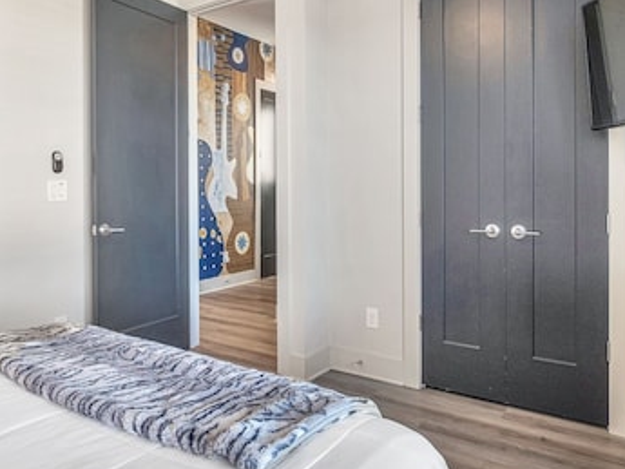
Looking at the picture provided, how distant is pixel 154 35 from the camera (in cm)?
322

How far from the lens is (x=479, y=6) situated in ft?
9.14

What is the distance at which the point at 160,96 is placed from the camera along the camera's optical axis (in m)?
3.31

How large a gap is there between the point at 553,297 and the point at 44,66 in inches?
114

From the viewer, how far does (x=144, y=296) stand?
329cm

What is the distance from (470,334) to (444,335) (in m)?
0.14

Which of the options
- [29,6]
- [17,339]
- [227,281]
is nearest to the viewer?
[17,339]

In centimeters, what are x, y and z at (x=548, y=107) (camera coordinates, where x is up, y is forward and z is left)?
(63, 267, -114)

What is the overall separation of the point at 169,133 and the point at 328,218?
3.95 feet

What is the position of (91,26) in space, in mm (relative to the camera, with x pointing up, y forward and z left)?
(1224, 2875, 1301)

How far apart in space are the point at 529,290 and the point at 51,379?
2.27 m

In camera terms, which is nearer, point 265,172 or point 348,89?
point 348,89

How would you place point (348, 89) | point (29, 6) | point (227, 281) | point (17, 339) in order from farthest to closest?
1. point (227, 281)
2. point (348, 89)
3. point (29, 6)
4. point (17, 339)

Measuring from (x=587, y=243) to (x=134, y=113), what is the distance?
2567 mm

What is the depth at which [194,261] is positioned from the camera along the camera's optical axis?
149 inches

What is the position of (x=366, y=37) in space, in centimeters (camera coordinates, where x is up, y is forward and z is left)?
(119, 312, -32)

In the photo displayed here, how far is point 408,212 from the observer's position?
3085mm

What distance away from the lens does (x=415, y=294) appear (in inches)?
123

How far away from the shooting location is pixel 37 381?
4.58 ft

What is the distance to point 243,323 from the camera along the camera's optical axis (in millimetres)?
4438

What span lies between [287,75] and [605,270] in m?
1.92

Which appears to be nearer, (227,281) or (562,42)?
(562,42)

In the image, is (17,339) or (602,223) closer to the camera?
(17,339)
